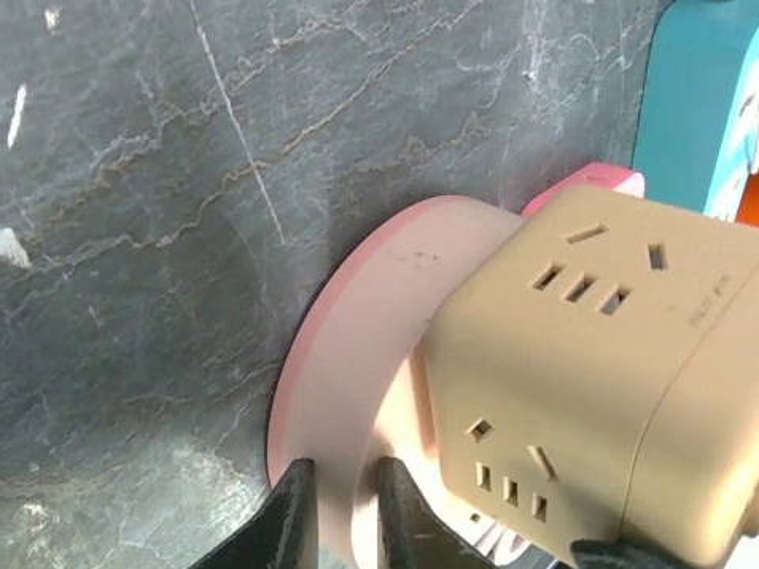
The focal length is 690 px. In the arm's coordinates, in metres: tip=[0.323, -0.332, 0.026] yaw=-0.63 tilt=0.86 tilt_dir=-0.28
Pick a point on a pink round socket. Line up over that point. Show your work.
Pink round socket: pixel (349, 420)
Where the gripper would land: (344, 469)
Error right in the picture ≈ 0.000 m
Error up in the picture ≈ 0.014 m
Picture right, in the arm's axes = (cos(yaw), sin(yaw)) = (cos(-0.63), sin(-0.63)) = (0.808, -0.589)
Picture up, in the arm's axes = (-sin(yaw), cos(yaw)) = (0.589, 0.808)
Move = error right · picture right + error up · picture up = 0.000 · (0.808, -0.589) + 0.014 · (0.589, 0.808) = (0.008, 0.011) m
Target = tip + move = (0.323, -0.332) + (0.008, 0.011) = (0.331, -0.321) m
Distance to move = √(0.008² + 0.011²) = 0.014 m
Lined up to begin with (within 0.02 m)? 0.014 < 0.02, so yes
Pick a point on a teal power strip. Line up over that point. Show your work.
Teal power strip: pixel (696, 150)
Where the gripper would land: (344, 469)
Error right in the picture ≈ 0.184 m
Error up in the picture ≈ 0.028 m
Picture right, in the arm's axes = (cos(yaw), sin(yaw)) = (cos(-0.63), sin(-0.63)) = (0.808, -0.589)
Picture up, in the arm's axes = (-sin(yaw), cos(yaw)) = (0.589, 0.808)
Move = error right · picture right + error up · picture up = 0.184 · (0.808, -0.589) + 0.028 · (0.589, 0.808) = (0.165, -0.086) m
Target = tip + move = (0.323, -0.332) + (0.165, -0.086) = (0.488, -0.418) m
Distance to move = √(0.165² + (-0.086)²) = 0.186 m
Lined up to begin with (within 0.02 m)? 0.186 ≥ 0.02, so no
